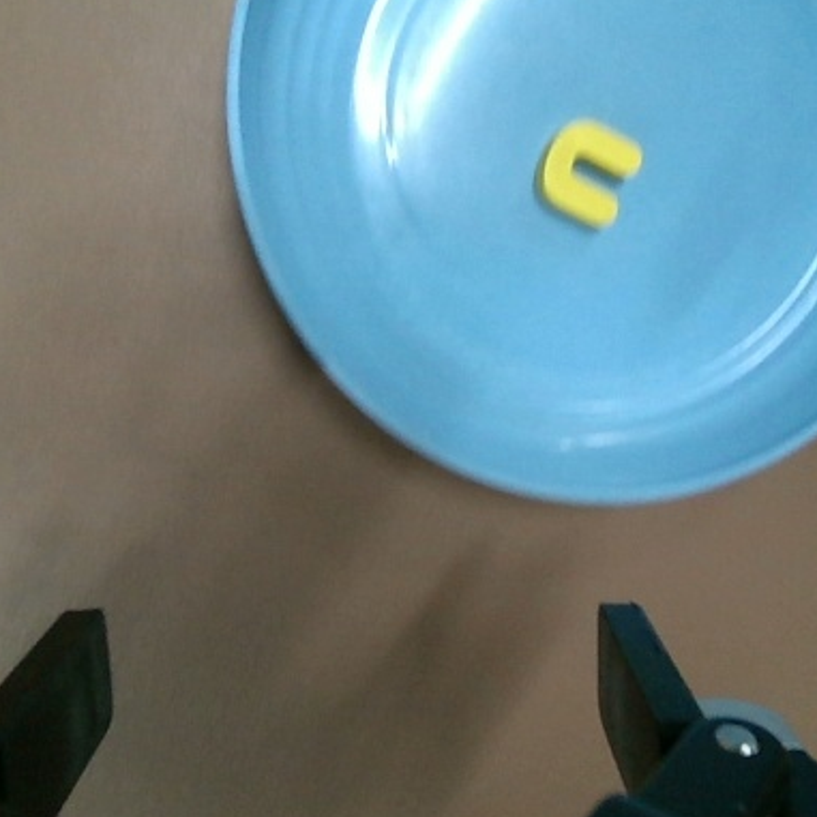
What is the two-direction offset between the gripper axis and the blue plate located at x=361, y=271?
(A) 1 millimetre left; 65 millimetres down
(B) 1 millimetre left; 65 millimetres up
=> B
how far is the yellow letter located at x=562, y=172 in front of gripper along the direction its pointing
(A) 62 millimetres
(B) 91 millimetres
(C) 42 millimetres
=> A
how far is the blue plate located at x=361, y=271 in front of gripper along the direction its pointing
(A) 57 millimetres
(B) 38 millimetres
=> A
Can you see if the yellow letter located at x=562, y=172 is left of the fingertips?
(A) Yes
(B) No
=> B
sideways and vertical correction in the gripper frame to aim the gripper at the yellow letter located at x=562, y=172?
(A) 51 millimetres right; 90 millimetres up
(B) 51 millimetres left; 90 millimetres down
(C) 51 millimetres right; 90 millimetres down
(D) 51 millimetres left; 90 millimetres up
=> A
